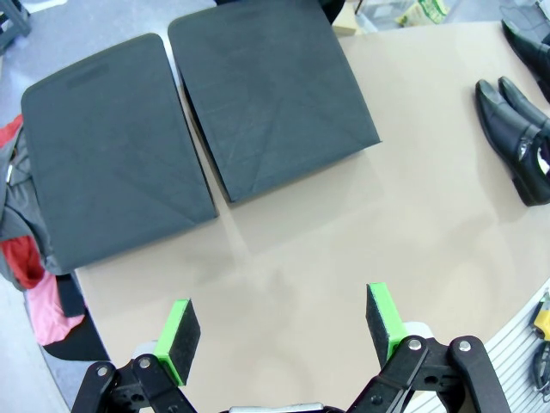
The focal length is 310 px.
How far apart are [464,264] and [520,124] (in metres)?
0.289

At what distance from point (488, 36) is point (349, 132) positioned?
0.593 metres

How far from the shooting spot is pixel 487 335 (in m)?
0.422

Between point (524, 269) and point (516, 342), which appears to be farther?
point (516, 342)

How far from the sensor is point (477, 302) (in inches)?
16.97

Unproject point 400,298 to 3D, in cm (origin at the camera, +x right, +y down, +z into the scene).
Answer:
(18.2, 12.7, 42.0)

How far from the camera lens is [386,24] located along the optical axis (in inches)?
64.77

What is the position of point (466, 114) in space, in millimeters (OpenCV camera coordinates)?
(363, -187, 502)

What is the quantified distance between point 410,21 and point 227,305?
194.1cm

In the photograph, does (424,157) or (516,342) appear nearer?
(424,157)

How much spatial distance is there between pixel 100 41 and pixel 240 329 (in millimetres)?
1885

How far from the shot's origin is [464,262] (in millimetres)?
442

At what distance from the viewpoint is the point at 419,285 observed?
16.79 inches

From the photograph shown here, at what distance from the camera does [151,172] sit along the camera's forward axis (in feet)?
1.101

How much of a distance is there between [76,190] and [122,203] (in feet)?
0.211

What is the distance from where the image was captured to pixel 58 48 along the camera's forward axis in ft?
4.715

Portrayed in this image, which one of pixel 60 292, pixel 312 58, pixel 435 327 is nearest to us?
pixel 312 58

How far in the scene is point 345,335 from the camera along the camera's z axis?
1.317ft

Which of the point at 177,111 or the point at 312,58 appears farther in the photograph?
the point at 312,58

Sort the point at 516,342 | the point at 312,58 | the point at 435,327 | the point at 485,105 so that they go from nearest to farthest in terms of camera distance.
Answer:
the point at 312,58
the point at 435,327
the point at 485,105
the point at 516,342

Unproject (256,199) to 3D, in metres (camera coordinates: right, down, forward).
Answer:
(-0.028, -0.017, 0.426)

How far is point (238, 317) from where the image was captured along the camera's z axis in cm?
39.3

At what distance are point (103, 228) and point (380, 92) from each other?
1.531 feet
